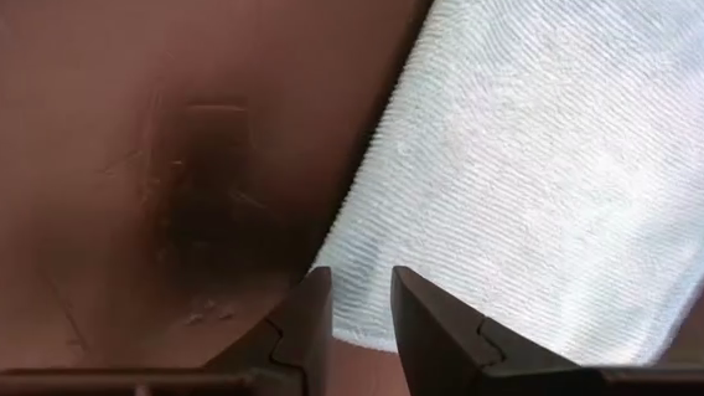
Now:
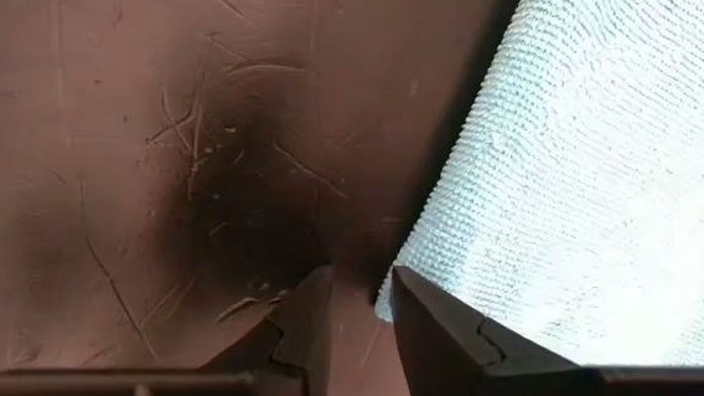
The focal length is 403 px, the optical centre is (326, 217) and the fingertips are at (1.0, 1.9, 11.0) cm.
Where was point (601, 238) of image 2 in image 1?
[501, 243]
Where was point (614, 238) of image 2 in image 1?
[512, 243]
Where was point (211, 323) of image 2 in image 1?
[161, 338]
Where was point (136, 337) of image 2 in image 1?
[88, 351]
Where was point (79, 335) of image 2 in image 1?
[33, 352]
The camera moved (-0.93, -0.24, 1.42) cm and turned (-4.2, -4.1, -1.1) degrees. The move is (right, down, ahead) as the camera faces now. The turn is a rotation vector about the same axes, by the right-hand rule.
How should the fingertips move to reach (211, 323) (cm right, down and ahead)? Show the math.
In image 1: (161, 338)
Lens distortion: small
Corrected for the turn = (161, 338) rotated by (4.2, 4.1, 1.1) degrees = (195, 301)
Parallax in y = 301 − 323 = -22 px
Pixels from centre = 301 − 217 = 84 px
Depth = (focal length × move down − pixels from centre × move ahead) / parallax = (403 × (-0.24) − 84 × 1.42) / (-22) = (-96.72 − 119.28) / (-22) = -216 / (-22) = 9.8 cm
Right of the camera = (x − centre x) × depth / focal length = (211 − 326) × 9.8 / 403 = -2.8 cm
Down from the camera = (y − centre y) × depth / focal length = (323 − 217) × 9.8 / 403 = 2.6 cm
From the fingertips = (right, down, depth) − fingertips = (-2.8, 2.6, 9.8) − (1.0, 1.9, 11.0) = (-3.8, 0.7, -1.2) cm
Is that point where the fingertips would close? maybe
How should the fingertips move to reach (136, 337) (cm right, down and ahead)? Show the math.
In image 1: (88, 351)
Lens distortion: small
Corrected for the turn = (88, 351) rotated by (4.2, 4.1, 1.1) degrees = (128, 311)
Parallax in y = 311 − 337 = -26 px
Pixels from centre = 311 − 217 = 94 px
Depth = (focal length × move down − pixels from centre × move ahead) / parallax = (403 × (-0.24) − 94 × 1.42) / (-26) = (-96.72 − 133.48) / (-26) = -230.2 / (-26) = 8.9 cm
Right of the camera = (x − centre x) × depth / focal length = (136 − 326) × 8.9 / 403 = -4.2 cm
Down from the camera = (y − centre y) × depth / focal length = (337 − 217) × 8.9 / 403 = 2.7 cm
From the fingertips = (right, down, depth) − fingertips = (-4.2, 2.7, 8.9) − (1.0, 1.9, 11.0) = (-5.2, 0.8, -2.1) cm
Is that point where the fingertips would close? no
